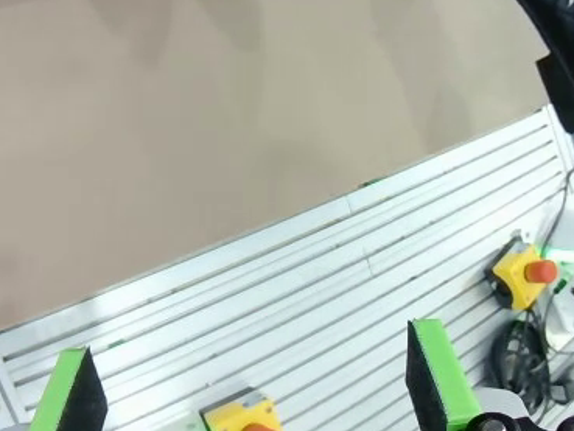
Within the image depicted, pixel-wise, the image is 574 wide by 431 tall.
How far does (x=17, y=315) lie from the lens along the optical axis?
0.433m

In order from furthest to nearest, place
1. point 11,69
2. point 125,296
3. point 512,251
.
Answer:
1. point 512,251
2. point 125,296
3. point 11,69

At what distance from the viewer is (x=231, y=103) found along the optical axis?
532 mm

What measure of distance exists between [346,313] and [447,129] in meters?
0.272

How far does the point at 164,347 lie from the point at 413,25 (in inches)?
19.01

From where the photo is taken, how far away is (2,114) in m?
0.434

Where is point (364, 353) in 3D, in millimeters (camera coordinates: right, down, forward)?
(107, 189, 752)

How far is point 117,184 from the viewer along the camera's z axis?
0.479 m

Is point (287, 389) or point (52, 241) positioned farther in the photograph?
point (287, 389)

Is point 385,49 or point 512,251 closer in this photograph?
point 385,49

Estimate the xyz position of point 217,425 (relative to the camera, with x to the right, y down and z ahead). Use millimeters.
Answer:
(-76, 235, 598)

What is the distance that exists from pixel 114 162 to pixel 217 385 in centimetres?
31.4

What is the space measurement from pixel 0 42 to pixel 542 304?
2.878ft

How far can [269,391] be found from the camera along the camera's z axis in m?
0.686

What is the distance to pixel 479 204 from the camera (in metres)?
0.862

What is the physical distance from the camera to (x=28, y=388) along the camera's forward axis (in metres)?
0.557

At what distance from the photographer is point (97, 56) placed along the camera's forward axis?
18.66 inches

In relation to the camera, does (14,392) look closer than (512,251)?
Yes

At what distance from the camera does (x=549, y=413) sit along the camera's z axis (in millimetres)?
901

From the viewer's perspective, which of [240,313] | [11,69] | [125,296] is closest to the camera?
[11,69]

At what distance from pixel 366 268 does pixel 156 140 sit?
0.373 metres

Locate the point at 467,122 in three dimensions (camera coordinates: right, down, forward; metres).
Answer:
(0.226, -0.114, 0.674)

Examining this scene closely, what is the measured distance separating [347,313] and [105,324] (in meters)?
0.316
